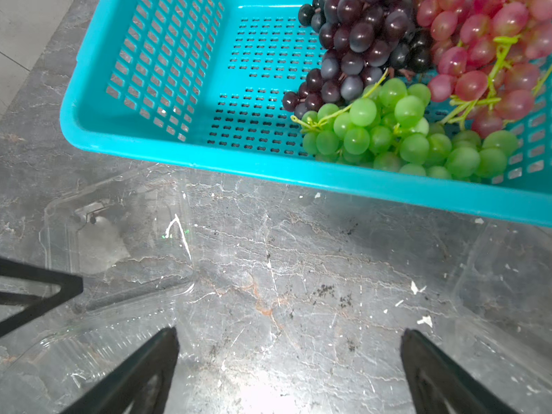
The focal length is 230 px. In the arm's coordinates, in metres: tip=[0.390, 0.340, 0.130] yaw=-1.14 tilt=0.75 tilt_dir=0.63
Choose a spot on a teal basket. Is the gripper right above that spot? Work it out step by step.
Teal basket: at (186, 71)
Where the gripper would land: (318, 305)
Error right in the picture ≈ -0.131 m
Error up in the picture ≈ 0.219 m
Picture right, in the arm's axes = (cos(yaw), sin(yaw)) = (cos(-1.14), sin(-1.14)) = (0.418, -0.909)
Picture up, in the arm's axes = (-sin(yaw), cos(yaw)) = (0.909, 0.418)
Move = error right × picture right + error up × picture up = -0.131 × (0.418, -0.909) + 0.219 × (0.909, 0.418) = (0.144, 0.211) m
New position = tip + move = (0.390, 0.340) + (0.144, 0.211) = (0.534, 0.551) m
Length of the move = √(0.144² + 0.211²) = 0.255 m
Lined up (within 0.02 m)? 0.255 ≥ 0.02, so no
